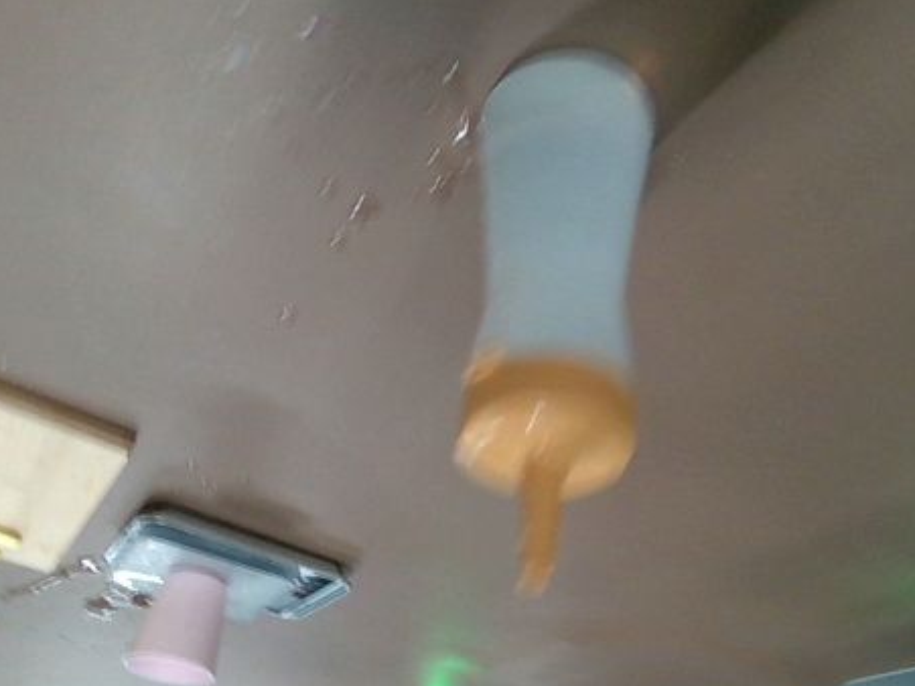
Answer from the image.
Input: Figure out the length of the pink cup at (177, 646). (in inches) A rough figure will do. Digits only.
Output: 4
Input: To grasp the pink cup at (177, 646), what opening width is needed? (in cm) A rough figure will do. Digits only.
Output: 6
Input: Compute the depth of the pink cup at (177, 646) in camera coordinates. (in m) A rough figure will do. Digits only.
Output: 0.65
